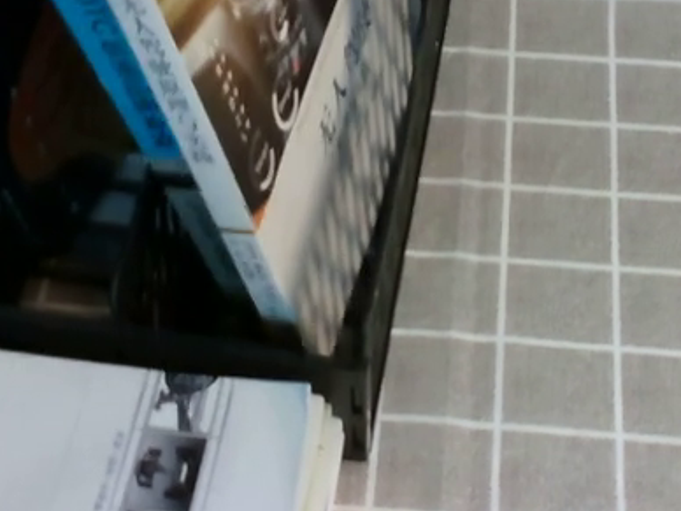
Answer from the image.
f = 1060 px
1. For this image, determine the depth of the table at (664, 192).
0.480 metres
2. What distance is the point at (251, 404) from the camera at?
0.326 metres
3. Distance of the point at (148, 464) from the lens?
0.326 metres
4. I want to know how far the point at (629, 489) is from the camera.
0.408 metres
